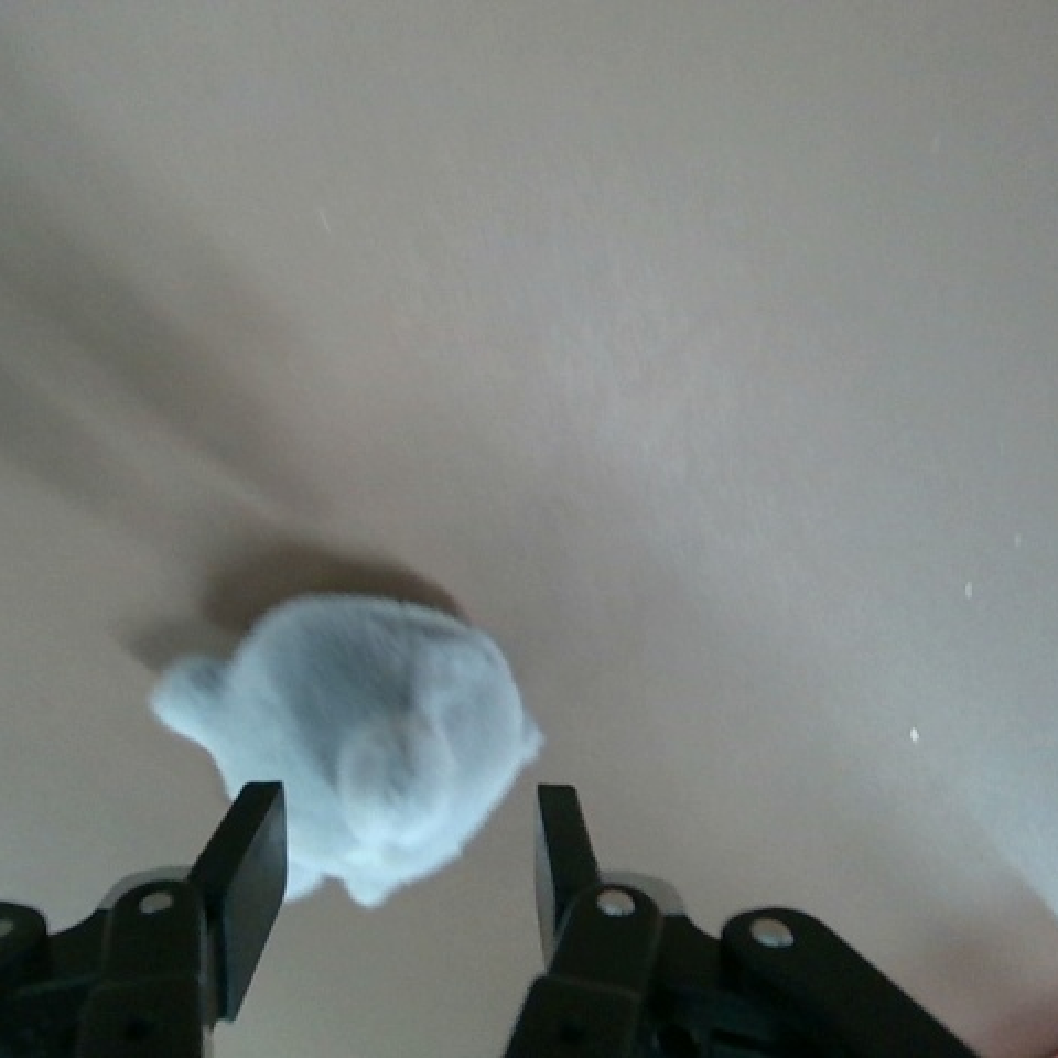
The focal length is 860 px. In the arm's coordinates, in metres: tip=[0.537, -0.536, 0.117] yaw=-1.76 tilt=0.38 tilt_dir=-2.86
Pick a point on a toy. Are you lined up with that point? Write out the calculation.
Toy: pixel (369, 739)
Where the gripper would land: (375, 676)
Gap right in the image ≈ -0.003 m
Gap up in the image ≈ -0.009 m
Image right, in the arm's axes = (cos(yaw), sin(yaw)) = (cos(-1.76), sin(-1.76)) = (-0.188, -0.982)
Image up, in the arm's axes = (-sin(yaw), cos(yaw)) = (0.982, -0.188)
Move = gap right × image right + gap up × image up = -0.003 × (-0.188, -0.982) + (-0.009) × (0.982, -0.188) = (-0.008, 0.005) m
Goal = tip + move = (0.537, -0.536) + (-0.008, 0.005) = (0.529, -0.531) m
Distance to move = √((-0.008)² + 0.005²) = 0.009 m
Lined up (within 0.02 m)? 0.009 < 0.02, so yes
